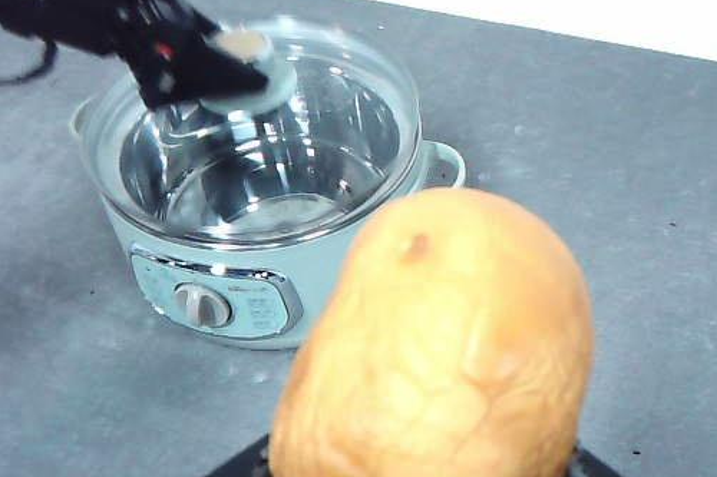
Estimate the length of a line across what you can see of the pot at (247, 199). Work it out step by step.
True span ~ 24.8 cm
Edges: (131, 260), (414, 83)
Span in the image = sqrt((414 - 131)**2 + (260 - 83)**2) = 334 px
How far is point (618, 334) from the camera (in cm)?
53.5
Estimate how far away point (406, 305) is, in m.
0.098
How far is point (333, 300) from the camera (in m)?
0.109
